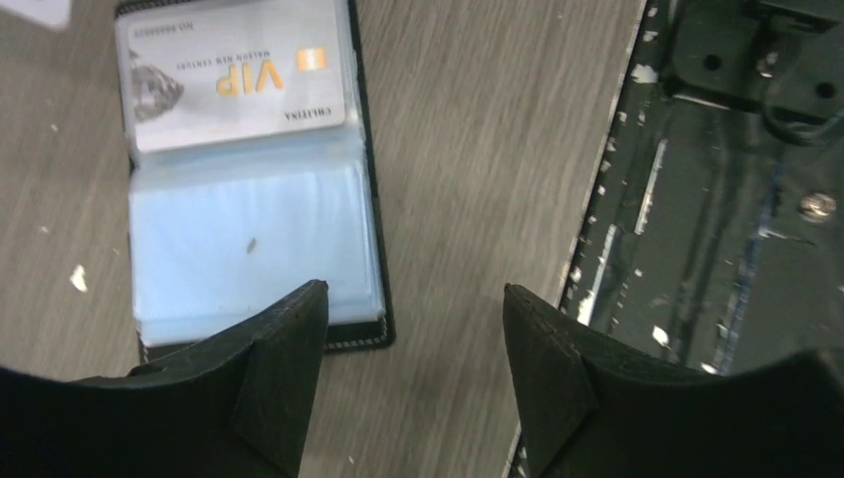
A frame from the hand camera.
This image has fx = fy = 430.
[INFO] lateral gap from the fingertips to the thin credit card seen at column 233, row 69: 7.2 cm to the left
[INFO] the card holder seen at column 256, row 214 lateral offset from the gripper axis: 6.1 cm to the left
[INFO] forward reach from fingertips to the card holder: 3.2 cm
